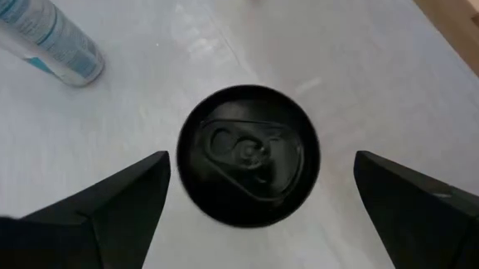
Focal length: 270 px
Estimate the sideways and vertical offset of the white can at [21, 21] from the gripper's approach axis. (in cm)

left 16.2 and up 5.5

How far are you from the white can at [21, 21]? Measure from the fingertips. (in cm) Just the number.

19.8

